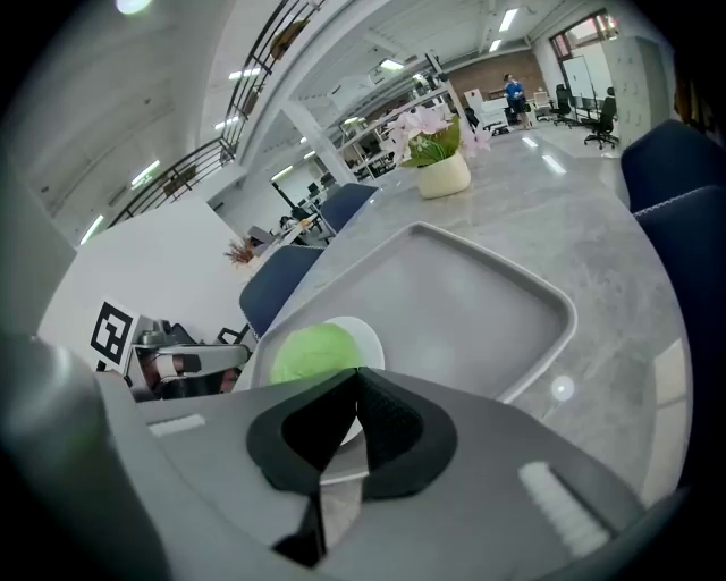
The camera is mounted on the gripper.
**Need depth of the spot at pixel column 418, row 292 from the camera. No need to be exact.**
7 inches

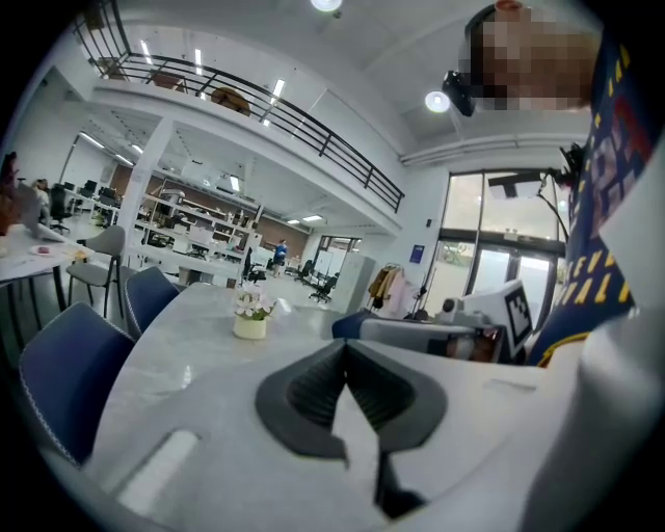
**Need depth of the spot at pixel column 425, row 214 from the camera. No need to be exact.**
142 inches

